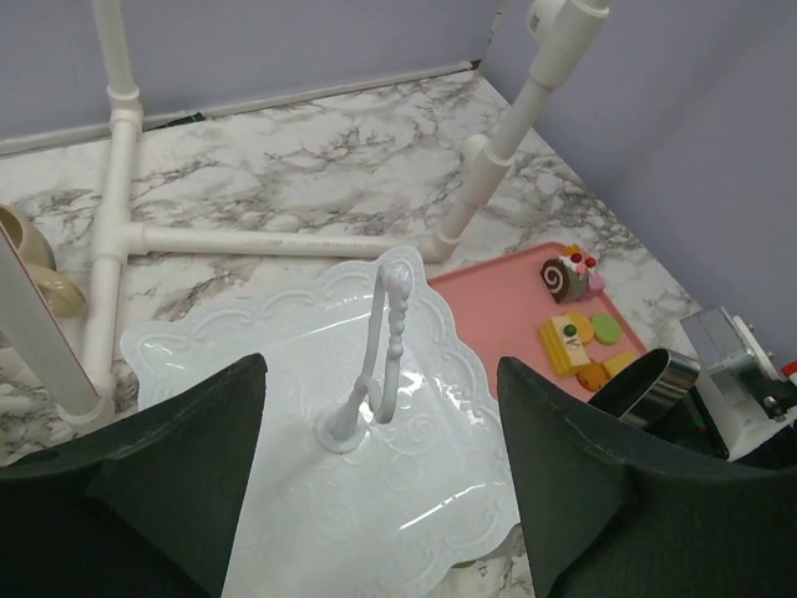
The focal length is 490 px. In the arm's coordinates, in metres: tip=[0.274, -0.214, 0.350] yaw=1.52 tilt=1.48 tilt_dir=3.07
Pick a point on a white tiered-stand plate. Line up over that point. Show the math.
White tiered-stand plate: pixel (375, 522)
Spot straight below the gripper: (336, 445)
Error right in the picture ≈ 0.019 m
Error up in the picture ≈ -0.030 m
Picture right, in the arm's axes = (cos(yaw), sin(yaw)) = (cos(1.52), sin(1.52)) = (0.051, 0.999)
Picture up, in the arm's axes = (-sin(yaw), cos(yaw)) = (-0.999, 0.051)
Move = error right × picture right + error up × picture up = 0.019 × (0.051, 0.999) + (-0.030) × (-0.999, 0.051) = (0.031, 0.017) m
Goal = tip + move = (0.274, -0.214) + (0.031, 0.017) = (0.305, -0.197) m
Distance to move = √(0.031² + 0.017²) = 0.035 m
Lined up before the move (within 0.02 m)? 0.035 ≥ 0.02, so no
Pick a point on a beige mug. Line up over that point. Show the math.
Beige mug: pixel (62, 293)
Spot straight below the gripper: (336, 445)
Error right in the picture ≈ -0.209 m
Error up in the picture ≈ 0.165 m
Picture right, in the arm's axes = (cos(yaw), sin(yaw)) = (cos(1.52), sin(1.52)) = (0.051, 0.999)
Picture up, in the arm's axes = (-sin(yaw), cos(yaw)) = (-0.999, 0.051)
Move = error right × picture right + error up × picture up = -0.209 × (0.051, 0.999) + 0.165 × (-0.999, 0.051) = (-0.175, -0.200) m
Goal = tip + move = (0.274, -0.214) + (-0.175, -0.200) = (0.099, -0.414) m
Distance to move = √((-0.175)² + (-0.200)²) = 0.266 m
Lined up before the move (within 0.02 m)? 0.266 ≥ 0.02, so no
